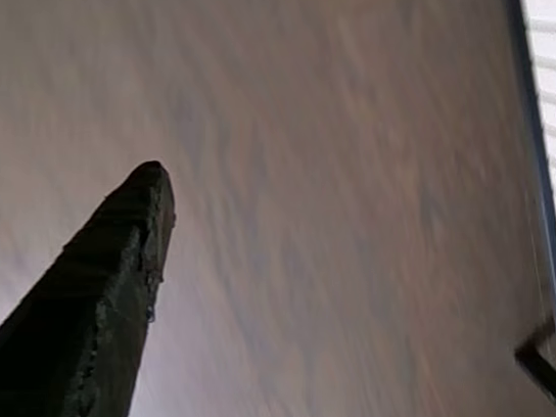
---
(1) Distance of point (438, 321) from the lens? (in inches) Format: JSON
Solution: {"result_in": 22}
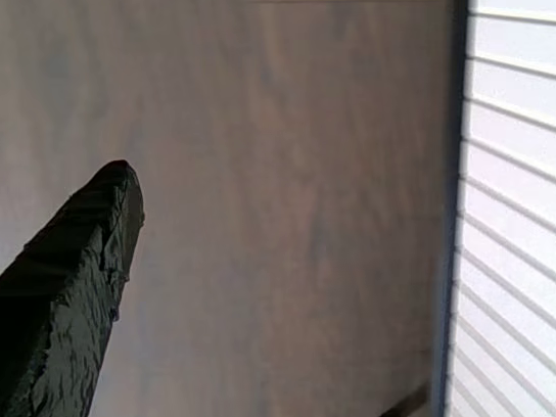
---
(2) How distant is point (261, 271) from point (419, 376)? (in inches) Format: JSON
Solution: {"result_in": 7}
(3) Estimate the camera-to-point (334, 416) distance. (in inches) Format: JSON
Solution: {"result_in": 21}
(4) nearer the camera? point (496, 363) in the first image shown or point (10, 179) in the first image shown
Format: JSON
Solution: {"result": "point (10, 179) in the first image shown"}
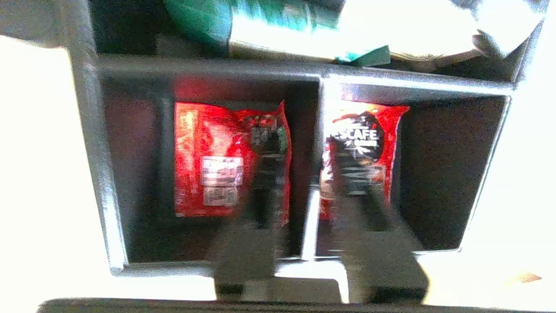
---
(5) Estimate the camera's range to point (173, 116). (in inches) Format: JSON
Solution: {"result_in": 7}
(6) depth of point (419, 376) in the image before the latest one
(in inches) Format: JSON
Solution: {"result_in": 21}
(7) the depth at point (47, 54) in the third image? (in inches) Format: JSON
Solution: {"result_in": 6}
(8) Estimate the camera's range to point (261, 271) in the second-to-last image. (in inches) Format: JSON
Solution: {"result_in": 19}
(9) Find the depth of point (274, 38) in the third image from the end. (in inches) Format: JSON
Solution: {"result_in": 18}
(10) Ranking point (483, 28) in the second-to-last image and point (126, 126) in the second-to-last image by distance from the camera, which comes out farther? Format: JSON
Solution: {"result": "point (126, 126) in the second-to-last image"}
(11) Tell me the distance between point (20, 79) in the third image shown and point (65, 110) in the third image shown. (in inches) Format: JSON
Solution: {"result_in": 1}
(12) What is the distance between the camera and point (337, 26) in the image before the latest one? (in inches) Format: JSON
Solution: {"result_in": 17}
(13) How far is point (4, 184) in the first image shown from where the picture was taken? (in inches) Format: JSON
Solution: {"result_in": 18}
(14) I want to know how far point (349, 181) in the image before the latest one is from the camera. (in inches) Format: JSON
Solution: {"result_in": 18}
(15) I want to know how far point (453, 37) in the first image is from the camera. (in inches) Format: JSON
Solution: {"result_in": 19}
